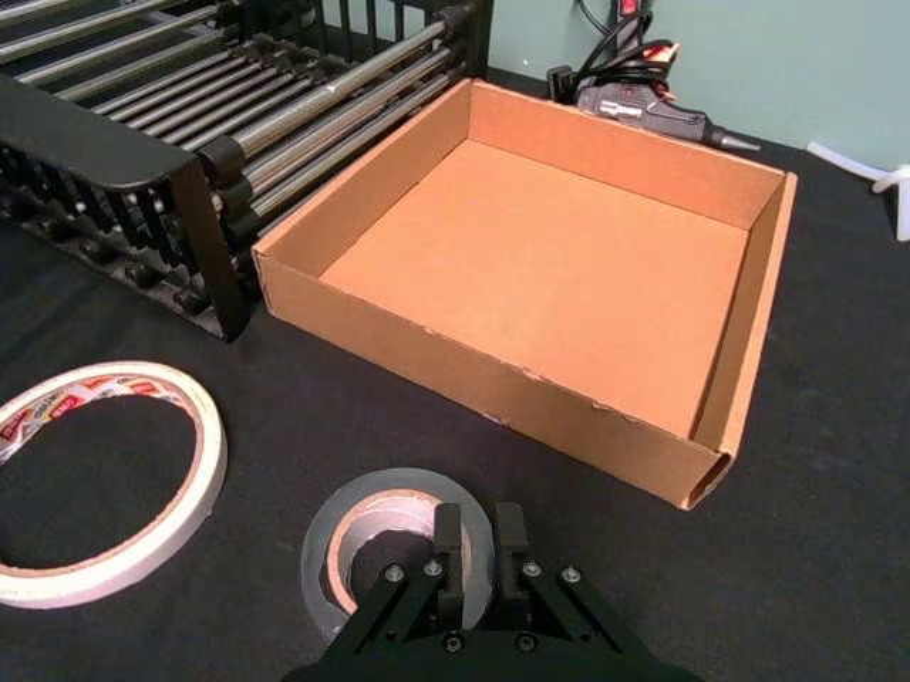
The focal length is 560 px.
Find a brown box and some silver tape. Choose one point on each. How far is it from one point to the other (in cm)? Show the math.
Brown box: at (740, 340), depth: about 23.1 cm
Silver tape: at (388, 527), depth: about 19.3 cm
Offset across the image: about 15.5 cm
Depth offset = 23.1 - 19.3 = 3.8 cm
Distance = sqrt(offset across the image^2 + depth offset^2) = sqrt(15.5^2 + 3.8^2) = 16.0 cm
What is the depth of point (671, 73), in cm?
40.1
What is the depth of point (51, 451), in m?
0.212
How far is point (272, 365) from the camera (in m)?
0.245
